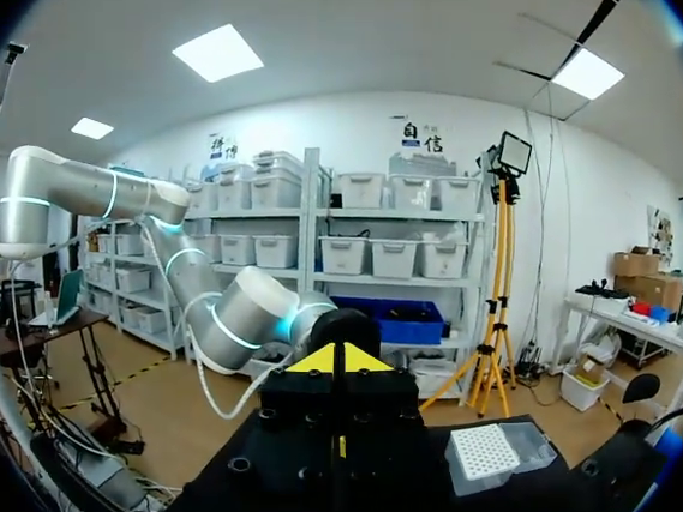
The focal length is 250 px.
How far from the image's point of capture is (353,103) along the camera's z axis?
6.853 ft

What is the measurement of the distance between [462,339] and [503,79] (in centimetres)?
218.6

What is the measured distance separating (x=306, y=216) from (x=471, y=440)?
5.008 feet

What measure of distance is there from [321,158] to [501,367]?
2576 millimetres

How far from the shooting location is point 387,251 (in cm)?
147.7

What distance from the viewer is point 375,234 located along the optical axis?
1981 millimetres

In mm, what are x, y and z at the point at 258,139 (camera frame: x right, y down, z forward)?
(-833, -1170, 2264)

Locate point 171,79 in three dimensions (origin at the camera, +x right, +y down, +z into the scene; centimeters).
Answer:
(-162.0, -167.2, 154.4)

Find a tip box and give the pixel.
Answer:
[492,453]

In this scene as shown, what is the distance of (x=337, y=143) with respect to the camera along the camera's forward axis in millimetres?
2125

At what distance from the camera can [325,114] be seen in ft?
7.014

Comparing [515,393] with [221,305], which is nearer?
[221,305]

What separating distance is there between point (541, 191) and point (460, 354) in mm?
1711

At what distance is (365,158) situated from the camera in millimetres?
2087

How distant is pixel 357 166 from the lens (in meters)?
2.101

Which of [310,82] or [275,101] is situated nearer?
[310,82]

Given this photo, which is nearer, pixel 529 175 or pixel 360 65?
pixel 360 65

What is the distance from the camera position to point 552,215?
1799 millimetres
